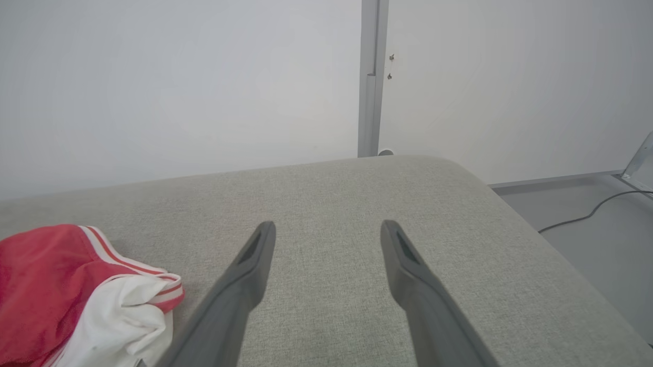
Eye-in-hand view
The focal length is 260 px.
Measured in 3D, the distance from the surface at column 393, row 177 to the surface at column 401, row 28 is 13.1 inches.
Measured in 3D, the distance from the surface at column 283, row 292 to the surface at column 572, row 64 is 33.6 inches.
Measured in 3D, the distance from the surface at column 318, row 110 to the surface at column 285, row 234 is 13.6 inches.
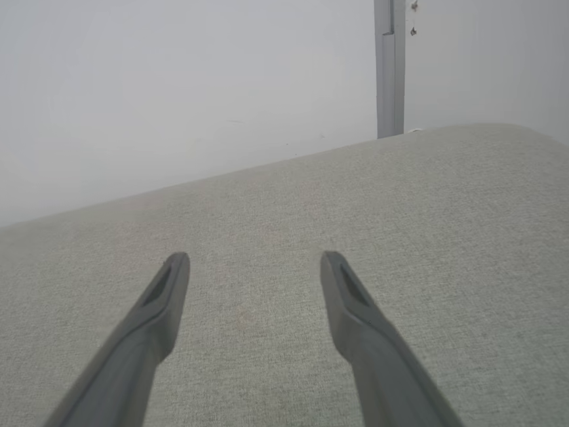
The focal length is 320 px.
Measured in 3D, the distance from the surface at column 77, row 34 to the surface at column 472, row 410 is 24.9 inches.
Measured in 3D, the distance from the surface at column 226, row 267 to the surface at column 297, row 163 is 7.6 inches.
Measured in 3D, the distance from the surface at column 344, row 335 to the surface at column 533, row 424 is 6.2 inches.
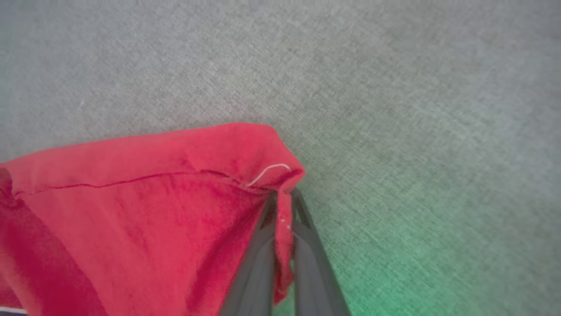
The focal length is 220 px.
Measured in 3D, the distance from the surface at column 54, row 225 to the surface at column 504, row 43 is 9.7 inches.
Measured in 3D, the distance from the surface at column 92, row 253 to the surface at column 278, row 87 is 5.1 inches.
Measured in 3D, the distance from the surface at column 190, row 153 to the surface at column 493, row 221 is 5.3 inches.
